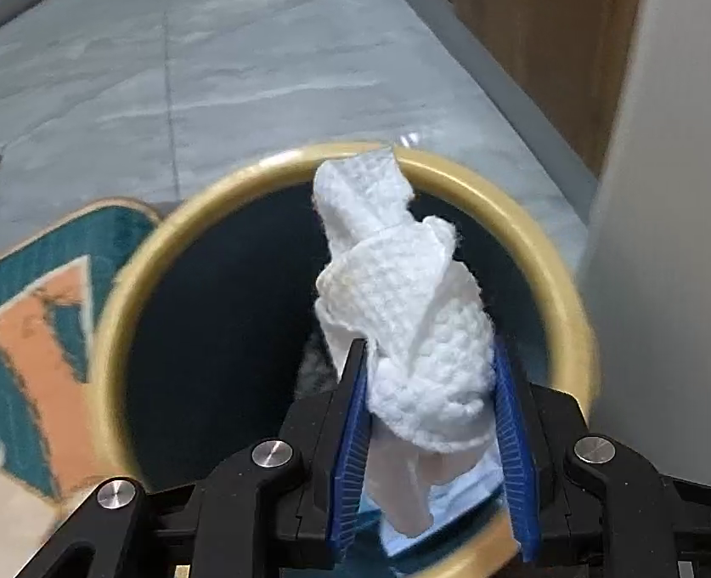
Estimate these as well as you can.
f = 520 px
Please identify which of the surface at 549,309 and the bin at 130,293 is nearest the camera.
the surface at 549,309
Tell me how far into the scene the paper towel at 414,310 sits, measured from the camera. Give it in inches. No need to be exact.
approximately 4 inches
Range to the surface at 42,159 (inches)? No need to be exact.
approximately 32 inches
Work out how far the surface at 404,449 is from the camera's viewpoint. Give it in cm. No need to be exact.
approximately 11 centimeters
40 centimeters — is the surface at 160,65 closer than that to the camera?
no
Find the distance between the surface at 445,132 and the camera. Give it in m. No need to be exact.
approximately 0.64 meters
